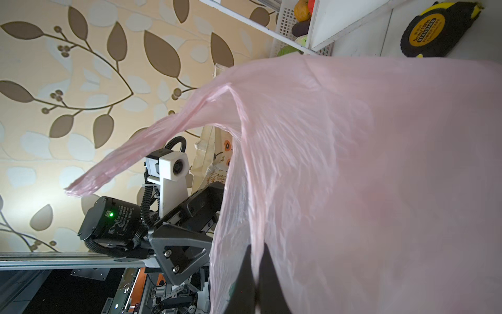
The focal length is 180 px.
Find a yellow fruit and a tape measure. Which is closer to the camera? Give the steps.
Yellow fruit: at (302, 14), depth ~ 60.0 cm
Tape measure: at (433, 34), depth ~ 25.4 cm
Comparison: 25.4 < 60.0
Closer: tape measure
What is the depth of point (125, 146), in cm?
12.8
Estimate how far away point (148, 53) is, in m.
0.595
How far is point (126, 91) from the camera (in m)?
0.587
